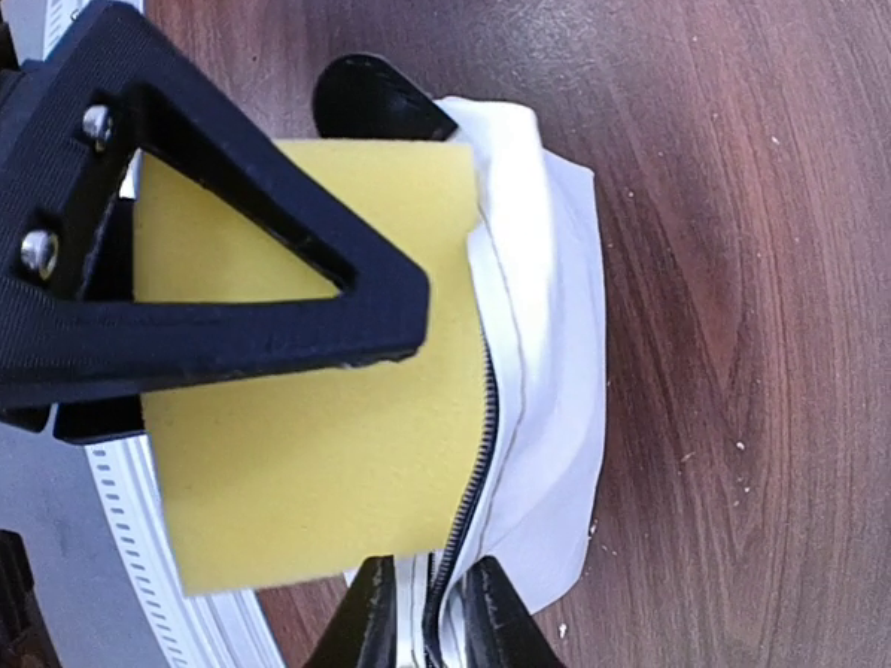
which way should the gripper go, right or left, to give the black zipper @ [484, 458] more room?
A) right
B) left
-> B) left
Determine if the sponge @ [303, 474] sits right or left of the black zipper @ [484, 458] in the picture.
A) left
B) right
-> A) left
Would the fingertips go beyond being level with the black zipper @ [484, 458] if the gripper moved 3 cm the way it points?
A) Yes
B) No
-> A) Yes
